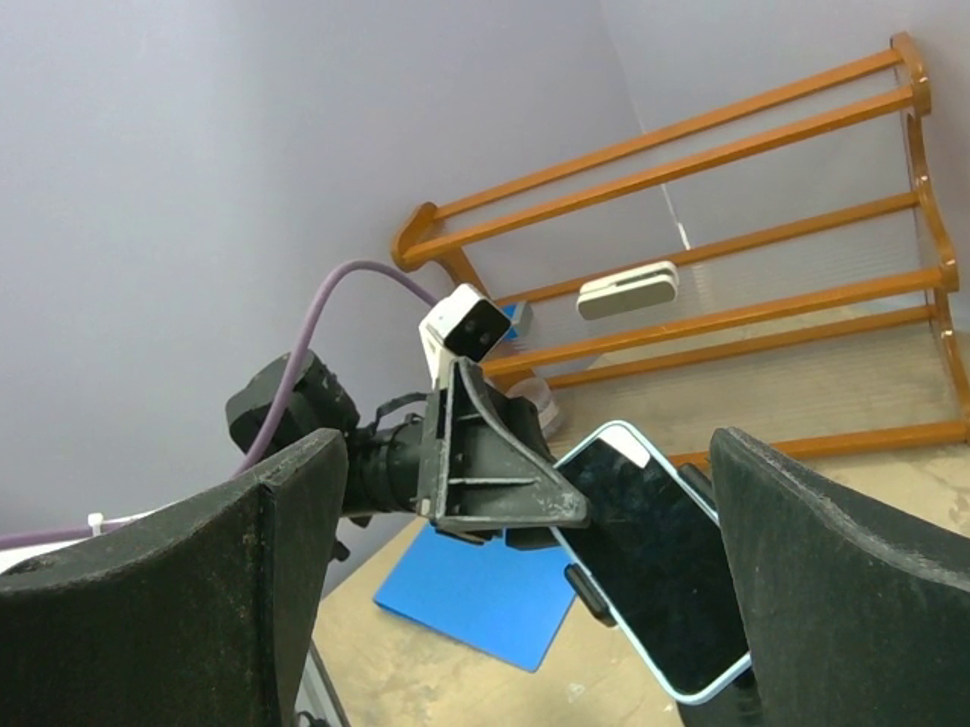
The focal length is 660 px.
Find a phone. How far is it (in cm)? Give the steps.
Position in the image: (644, 551)
Edge pixels: (579, 445), (742, 672)
Size in the image = √((742 − 579)² + (672 − 445)²) = 279 px
True size ≈ 14.5 cm
Depth = focal length × true size ÷ size in the image = 660 × 14.5 ÷ 279 = 34.3 cm
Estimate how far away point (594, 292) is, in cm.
67.8
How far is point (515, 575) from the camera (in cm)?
67.5
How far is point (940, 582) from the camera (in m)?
0.067
